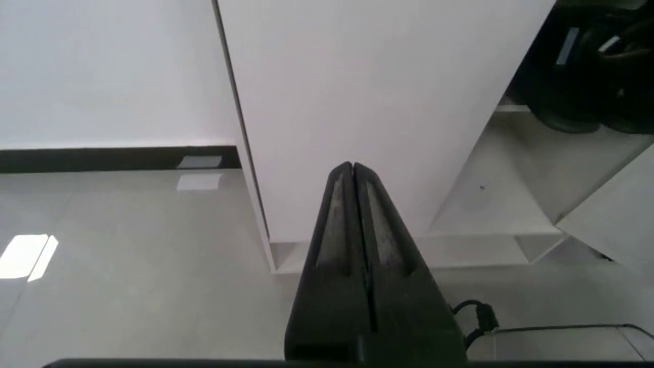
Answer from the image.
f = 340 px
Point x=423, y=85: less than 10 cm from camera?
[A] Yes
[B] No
[B] No
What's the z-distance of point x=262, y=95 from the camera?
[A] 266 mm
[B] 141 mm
[A] 266 mm
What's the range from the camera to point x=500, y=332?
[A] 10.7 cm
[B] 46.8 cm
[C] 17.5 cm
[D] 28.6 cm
[B] 46.8 cm
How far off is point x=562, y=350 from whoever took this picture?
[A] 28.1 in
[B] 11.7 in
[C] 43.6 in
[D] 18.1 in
[D] 18.1 in
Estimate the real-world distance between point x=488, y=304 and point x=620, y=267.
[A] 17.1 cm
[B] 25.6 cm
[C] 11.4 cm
[B] 25.6 cm
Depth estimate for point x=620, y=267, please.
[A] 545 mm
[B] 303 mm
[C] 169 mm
[A] 545 mm
